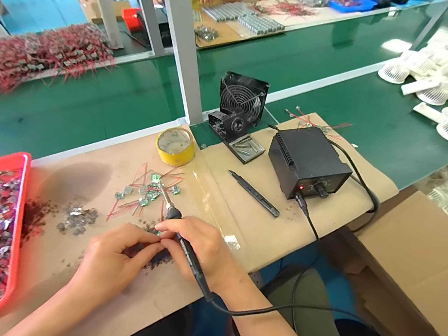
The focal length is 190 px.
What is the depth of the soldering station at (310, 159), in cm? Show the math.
Edges: (273, 168), (350, 168)
Actual span parallel to the image plane ≈ 17.2 cm
Span in the image = 350 - 273 = 77 px
Distance from the camera = focal length * actual span / span in the image = 190 * 17.2 / 77 = 42.4 cm
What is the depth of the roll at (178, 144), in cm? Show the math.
Edges: (175, 127), (175, 167)
Actual span parallel to the image plane ≈ 9.9 cm
Span in the image = 167 - 127 = 40 px
Distance from the camera = focal length * actual span / span in the image = 190 * 9.9 / 40 = 47.0 cm
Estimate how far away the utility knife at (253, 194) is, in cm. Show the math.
Edges: (229, 170), (278, 215)
Actual span parallel to the image plane ≈ 15.0 cm
Span in the image = sqrt((278 - 229)^2 + (215 - 170)^2) = 67 px
Distance from the camera = focal length * actual span / span in the image = 190 * 15.0 / 67 = 42.5 cm
